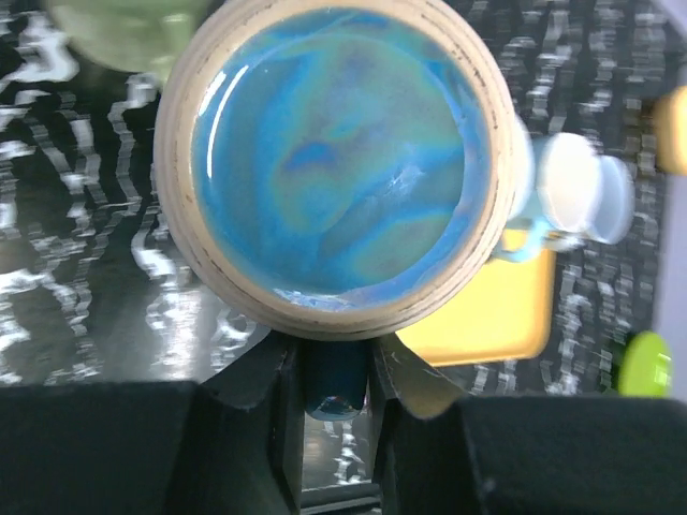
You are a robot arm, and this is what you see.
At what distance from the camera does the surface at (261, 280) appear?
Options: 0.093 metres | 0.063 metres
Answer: 0.093 metres
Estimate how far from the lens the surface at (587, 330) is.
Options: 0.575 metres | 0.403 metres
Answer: 0.575 metres
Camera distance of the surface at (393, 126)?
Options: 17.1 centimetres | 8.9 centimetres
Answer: 8.9 centimetres
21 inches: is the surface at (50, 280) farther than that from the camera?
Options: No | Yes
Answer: No
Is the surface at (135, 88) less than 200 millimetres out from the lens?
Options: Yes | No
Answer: No
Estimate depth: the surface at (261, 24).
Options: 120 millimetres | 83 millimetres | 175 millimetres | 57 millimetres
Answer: 83 millimetres
